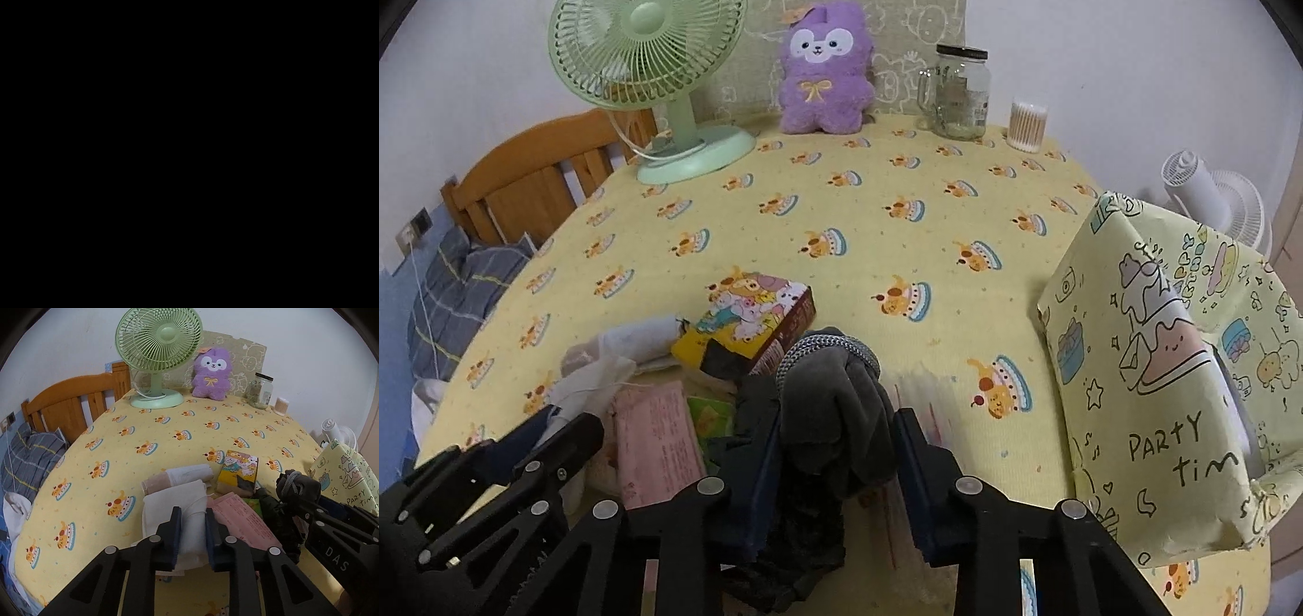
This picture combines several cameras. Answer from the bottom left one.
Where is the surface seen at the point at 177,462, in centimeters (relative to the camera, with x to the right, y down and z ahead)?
(-2.1, -1.8, 22.2)

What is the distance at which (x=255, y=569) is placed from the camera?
6.2cm

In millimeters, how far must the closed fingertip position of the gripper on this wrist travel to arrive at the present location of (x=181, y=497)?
17

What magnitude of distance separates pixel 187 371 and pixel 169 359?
268 millimetres

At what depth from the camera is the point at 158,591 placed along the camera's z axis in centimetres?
9.9

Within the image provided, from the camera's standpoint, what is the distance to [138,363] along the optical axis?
24.4cm

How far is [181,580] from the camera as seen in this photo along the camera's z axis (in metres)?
0.11

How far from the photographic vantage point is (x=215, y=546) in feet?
0.24

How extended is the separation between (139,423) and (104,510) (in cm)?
21.8

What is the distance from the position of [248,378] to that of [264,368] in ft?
0.31

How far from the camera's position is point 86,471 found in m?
0.19

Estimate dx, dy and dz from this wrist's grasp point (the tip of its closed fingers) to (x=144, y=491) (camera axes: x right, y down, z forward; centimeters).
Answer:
(-5.3, -1.4, 2.9)

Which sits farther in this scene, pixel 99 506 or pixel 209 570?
pixel 99 506

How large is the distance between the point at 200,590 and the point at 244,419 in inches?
16.00

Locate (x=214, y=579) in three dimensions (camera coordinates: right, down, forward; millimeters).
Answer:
(23, 102, 112)

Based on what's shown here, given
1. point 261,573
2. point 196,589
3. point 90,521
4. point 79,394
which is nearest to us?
point 261,573

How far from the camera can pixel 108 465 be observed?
0.674ft

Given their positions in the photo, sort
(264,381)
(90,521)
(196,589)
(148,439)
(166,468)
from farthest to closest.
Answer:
(264,381), (148,439), (166,468), (90,521), (196,589)

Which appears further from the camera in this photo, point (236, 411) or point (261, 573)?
point (236, 411)

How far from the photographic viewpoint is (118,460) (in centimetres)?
21.4

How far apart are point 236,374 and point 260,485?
524 millimetres

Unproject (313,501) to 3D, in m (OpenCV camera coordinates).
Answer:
(0.127, 0.028, 0.109)

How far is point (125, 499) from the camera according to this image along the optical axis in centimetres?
16.7

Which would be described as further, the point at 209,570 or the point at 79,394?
the point at 79,394

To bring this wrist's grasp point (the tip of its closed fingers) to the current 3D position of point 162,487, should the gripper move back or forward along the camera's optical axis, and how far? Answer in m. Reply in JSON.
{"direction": "forward", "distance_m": 0.038}

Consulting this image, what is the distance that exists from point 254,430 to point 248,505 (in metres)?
0.26

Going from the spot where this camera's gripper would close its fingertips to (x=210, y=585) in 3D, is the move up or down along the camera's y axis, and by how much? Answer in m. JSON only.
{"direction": "down", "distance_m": 0.071}
